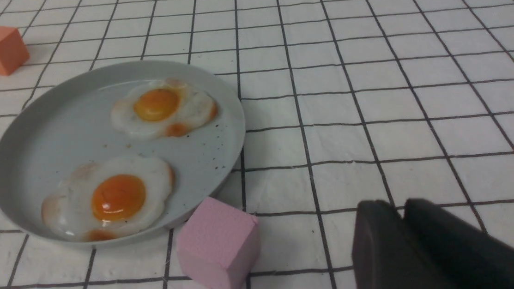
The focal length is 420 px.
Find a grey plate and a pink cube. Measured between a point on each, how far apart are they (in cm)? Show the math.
Grey plate: at (61, 135), depth ≈ 34.0 cm
Pink cube: at (217, 241), depth ≈ 22.1 cm
Gap across the image ≈ 14.0 cm
Depth gap = 34.0 − 22.1 = 11.9 cm
Straight-line distance = √(gap across the image² + depth gap²) = √(14.0² + 11.9²) = 18.4 cm
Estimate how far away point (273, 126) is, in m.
0.328
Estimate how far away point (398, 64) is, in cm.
37.0
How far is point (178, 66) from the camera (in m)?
0.368
